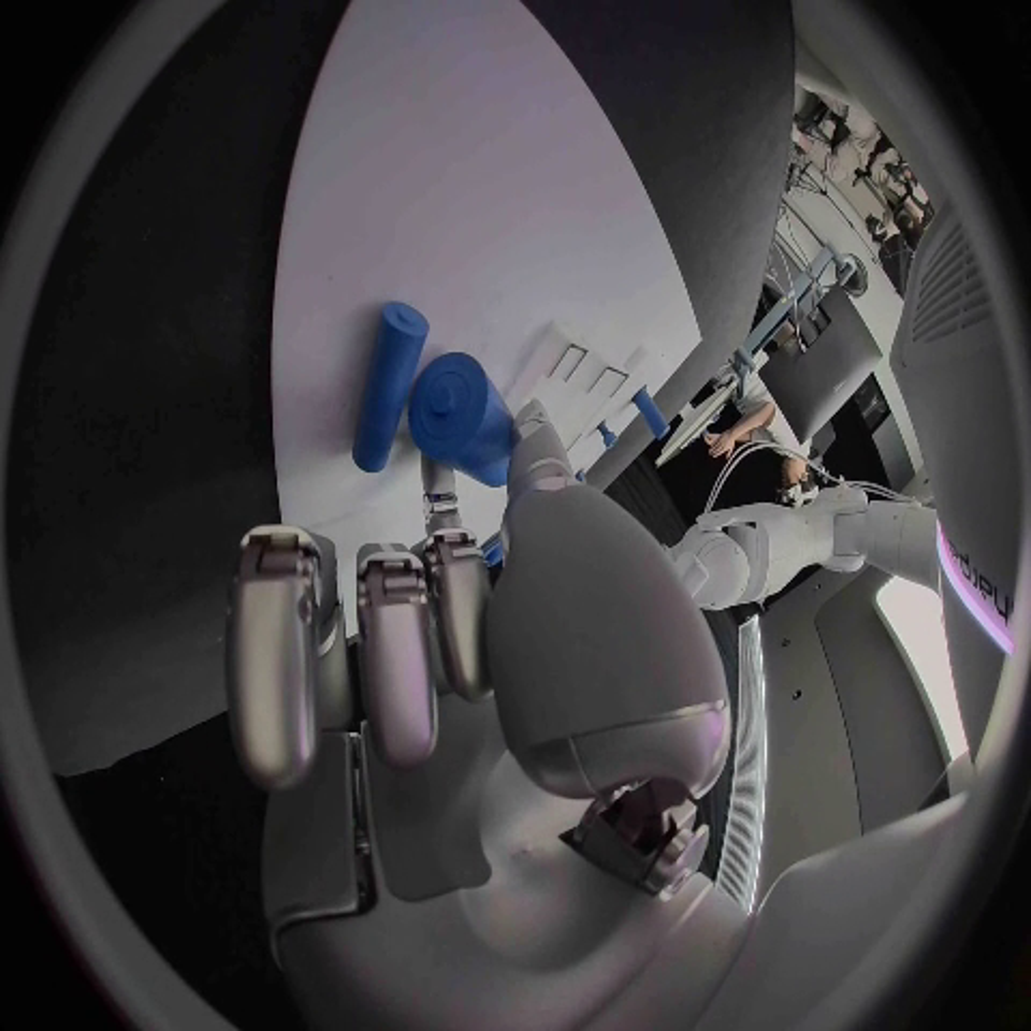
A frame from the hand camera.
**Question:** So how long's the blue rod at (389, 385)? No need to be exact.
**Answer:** About 5 cm

